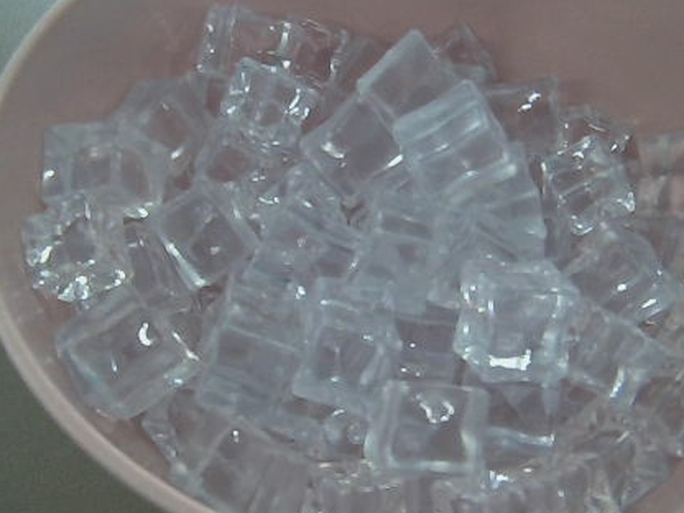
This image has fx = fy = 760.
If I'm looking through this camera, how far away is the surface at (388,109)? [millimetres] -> 221 mm.
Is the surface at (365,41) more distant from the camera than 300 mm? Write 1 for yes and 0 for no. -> 0
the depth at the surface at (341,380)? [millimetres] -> 185 mm.
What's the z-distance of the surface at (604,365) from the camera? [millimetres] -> 189 mm.
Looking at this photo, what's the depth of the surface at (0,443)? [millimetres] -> 227 mm.
